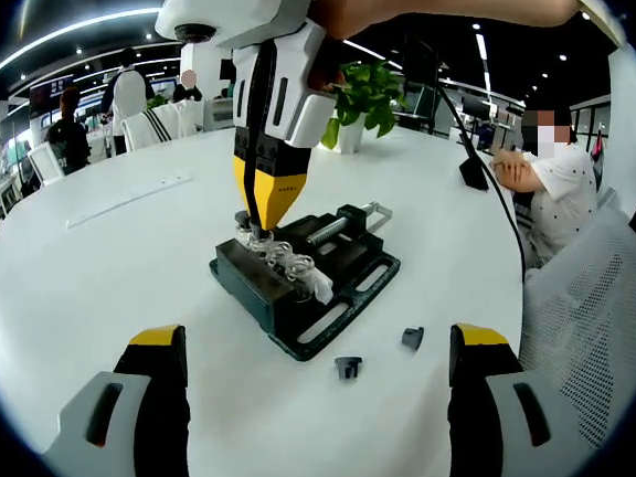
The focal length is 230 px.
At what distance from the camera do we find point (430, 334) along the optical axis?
0.571 feet

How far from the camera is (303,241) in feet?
0.667

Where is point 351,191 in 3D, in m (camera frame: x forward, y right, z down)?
(0.415, 0.061, -0.084)

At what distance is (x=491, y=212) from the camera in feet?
1.353

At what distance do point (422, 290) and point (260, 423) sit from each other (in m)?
0.188

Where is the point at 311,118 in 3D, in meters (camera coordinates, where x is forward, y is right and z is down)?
(0.106, -0.003, -0.059)

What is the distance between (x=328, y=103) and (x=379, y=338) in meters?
0.168

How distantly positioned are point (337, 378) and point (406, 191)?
0.394 metres

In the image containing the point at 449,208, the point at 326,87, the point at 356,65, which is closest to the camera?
the point at 326,87

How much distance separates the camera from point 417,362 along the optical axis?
15.1 cm

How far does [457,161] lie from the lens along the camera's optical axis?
806mm

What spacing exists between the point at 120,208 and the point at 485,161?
53.33 inches

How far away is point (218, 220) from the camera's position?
0.300m

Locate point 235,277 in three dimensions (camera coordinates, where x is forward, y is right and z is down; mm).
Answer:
(170, -62, 30)

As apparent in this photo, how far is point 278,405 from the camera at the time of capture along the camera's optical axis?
121 mm

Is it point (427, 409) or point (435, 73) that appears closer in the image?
point (427, 409)

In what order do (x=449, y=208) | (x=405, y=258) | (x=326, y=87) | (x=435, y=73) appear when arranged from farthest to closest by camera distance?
(x=435, y=73), (x=449, y=208), (x=405, y=258), (x=326, y=87)

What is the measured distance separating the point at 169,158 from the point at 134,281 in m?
0.526

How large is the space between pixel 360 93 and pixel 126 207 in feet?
1.942

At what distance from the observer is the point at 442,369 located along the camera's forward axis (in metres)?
0.144

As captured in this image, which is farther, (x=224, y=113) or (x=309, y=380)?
(x=224, y=113)

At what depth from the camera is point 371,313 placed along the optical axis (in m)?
0.193
